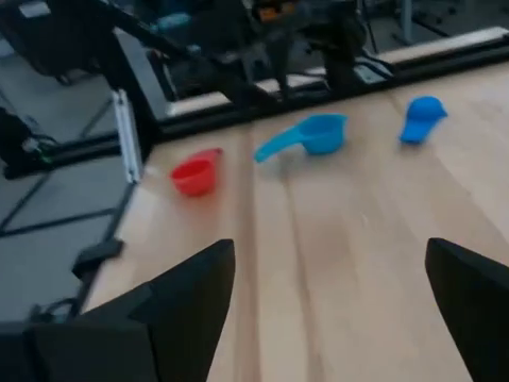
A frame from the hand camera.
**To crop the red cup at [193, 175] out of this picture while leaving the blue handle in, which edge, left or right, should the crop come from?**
left

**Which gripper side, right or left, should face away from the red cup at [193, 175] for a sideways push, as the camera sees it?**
right

